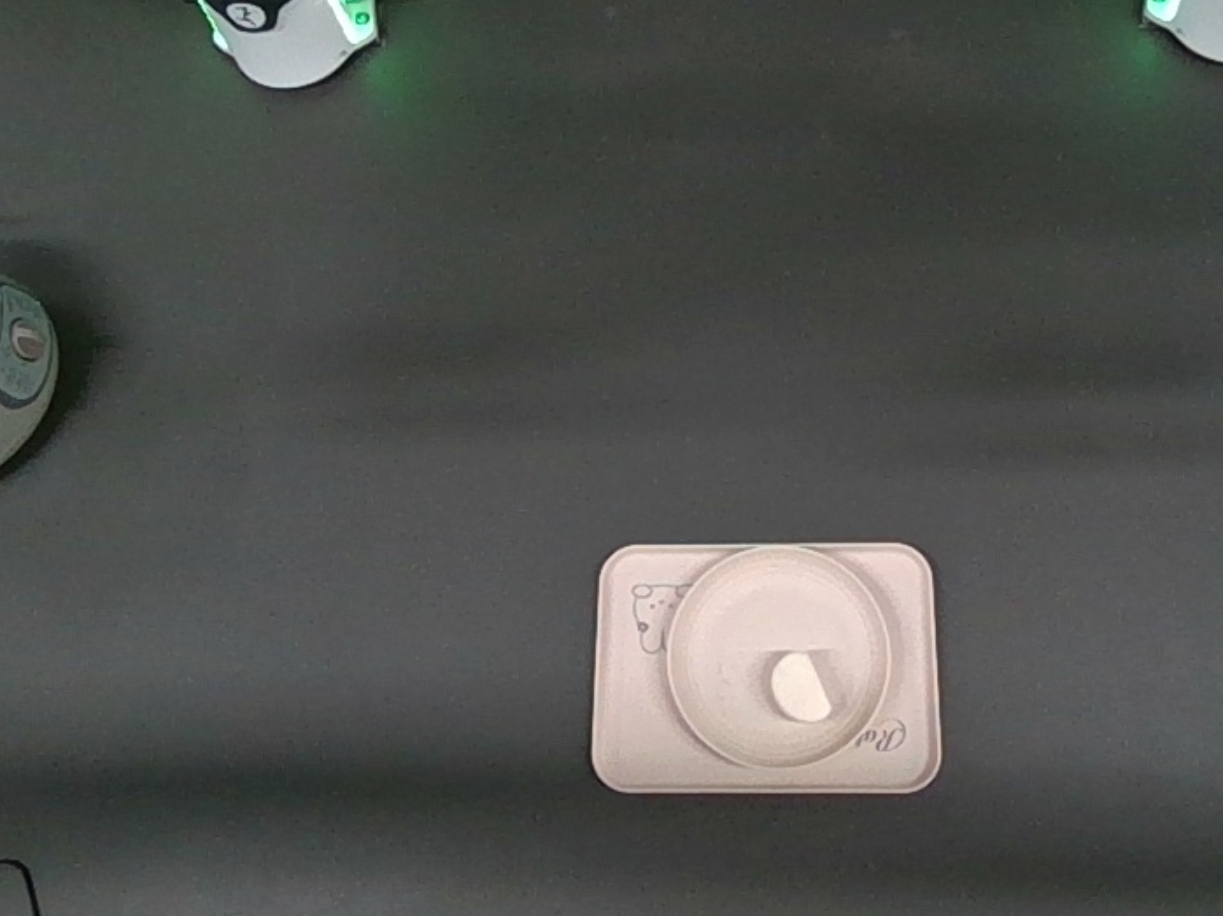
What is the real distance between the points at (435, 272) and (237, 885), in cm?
59.7
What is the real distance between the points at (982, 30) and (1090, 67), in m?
0.12
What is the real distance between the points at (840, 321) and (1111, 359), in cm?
26.6
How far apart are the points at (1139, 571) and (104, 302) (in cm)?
106.4
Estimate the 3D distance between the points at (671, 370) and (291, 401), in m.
0.38
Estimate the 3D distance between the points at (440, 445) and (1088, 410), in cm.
62.8
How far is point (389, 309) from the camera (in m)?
1.17
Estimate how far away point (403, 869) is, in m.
0.98
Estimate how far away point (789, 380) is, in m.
1.12
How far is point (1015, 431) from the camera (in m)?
1.09
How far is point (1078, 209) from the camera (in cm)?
117.1
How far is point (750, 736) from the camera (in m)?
1.00
